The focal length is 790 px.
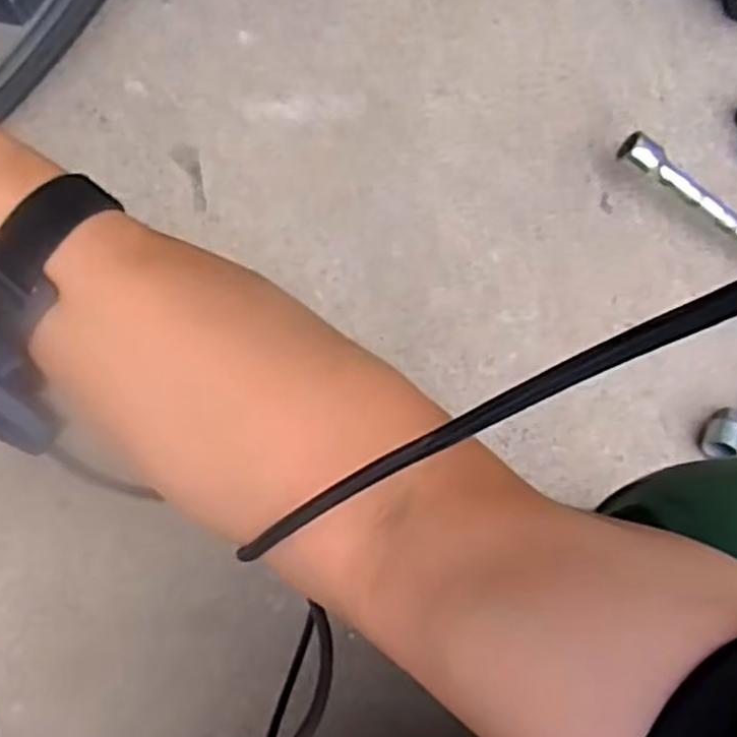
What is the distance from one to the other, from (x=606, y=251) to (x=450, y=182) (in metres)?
0.141

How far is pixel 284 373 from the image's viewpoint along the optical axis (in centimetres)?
26.7

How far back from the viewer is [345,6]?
2.066 ft

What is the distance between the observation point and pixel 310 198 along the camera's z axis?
61.4 centimetres

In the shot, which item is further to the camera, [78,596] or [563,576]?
[78,596]

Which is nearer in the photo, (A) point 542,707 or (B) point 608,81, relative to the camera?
(A) point 542,707

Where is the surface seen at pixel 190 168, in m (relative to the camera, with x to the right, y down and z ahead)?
(-0.135, -0.149, 0.602)

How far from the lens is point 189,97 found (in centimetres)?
60.7

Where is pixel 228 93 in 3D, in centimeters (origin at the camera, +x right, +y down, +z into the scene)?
(-10.8, -20.7, 61.2)

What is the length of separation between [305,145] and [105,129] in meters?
0.149

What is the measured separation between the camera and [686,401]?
674 millimetres

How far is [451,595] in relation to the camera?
0.230 m

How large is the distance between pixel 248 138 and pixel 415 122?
13.1 centimetres

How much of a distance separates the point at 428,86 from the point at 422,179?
0.072 m

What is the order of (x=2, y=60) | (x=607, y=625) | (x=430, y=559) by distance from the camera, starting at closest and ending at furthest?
1. (x=607, y=625)
2. (x=430, y=559)
3. (x=2, y=60)

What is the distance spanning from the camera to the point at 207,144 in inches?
23.84

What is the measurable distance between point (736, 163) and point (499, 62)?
0.702ft

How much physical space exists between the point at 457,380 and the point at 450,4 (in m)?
0.295

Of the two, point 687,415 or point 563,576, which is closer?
point 563,576

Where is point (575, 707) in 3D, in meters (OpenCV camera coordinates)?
(0.052, 0.085, 0.194)

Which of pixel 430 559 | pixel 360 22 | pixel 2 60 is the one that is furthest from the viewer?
pixel 360 22

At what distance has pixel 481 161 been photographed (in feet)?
2.118

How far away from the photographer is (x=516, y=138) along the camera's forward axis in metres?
0.649
